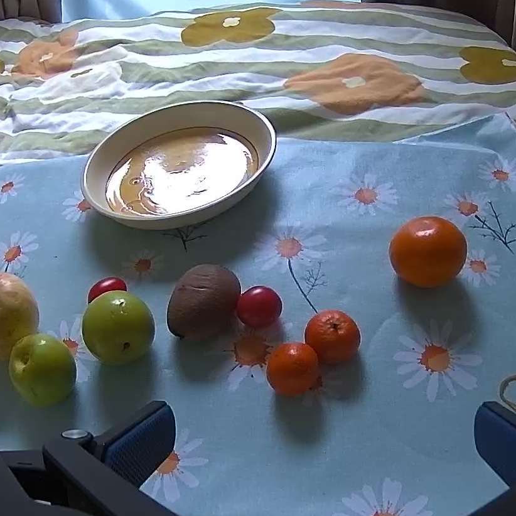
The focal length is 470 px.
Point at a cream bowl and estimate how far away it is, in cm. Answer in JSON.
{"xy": [230, 117], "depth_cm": 49.1}
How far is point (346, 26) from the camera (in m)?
1.10
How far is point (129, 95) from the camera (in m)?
0.95
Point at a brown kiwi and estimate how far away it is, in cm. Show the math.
Location: (202, 301)
Edge pixels: (189, 339), (216, 265)
Apparent span = √((216 − 189)² + (339 − 265)²) = 79 px
Actual span ≈ 5.9 cm
Depth = focal length × actual span / apparent span = 470 × 5.9 / 79 = 35.1 cm
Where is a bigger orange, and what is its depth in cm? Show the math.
Location: (425, 247)
Edge pixels: (389, 251), (466, 251)
Apparent span = 466 − 389 = 77 px
Actual span ≈ 6.0 cm
Depth = focal length × actual span / apparent span = 470 × 6.0 / 77 = 36.6 cm
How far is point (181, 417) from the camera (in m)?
0.31
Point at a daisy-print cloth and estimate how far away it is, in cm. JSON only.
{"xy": [373, 451], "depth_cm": 29.2}
